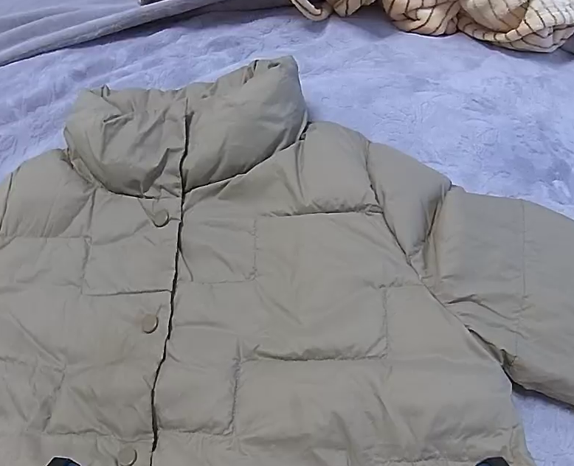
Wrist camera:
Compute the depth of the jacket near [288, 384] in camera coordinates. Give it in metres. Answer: 0.280
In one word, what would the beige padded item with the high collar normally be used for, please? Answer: Warmth
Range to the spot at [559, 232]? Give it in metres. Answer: 0.340
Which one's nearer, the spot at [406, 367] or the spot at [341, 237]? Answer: spot at [406, 367]
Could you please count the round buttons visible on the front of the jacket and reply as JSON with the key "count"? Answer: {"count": 3}
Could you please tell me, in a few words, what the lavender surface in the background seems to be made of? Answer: Soft, plush fabric
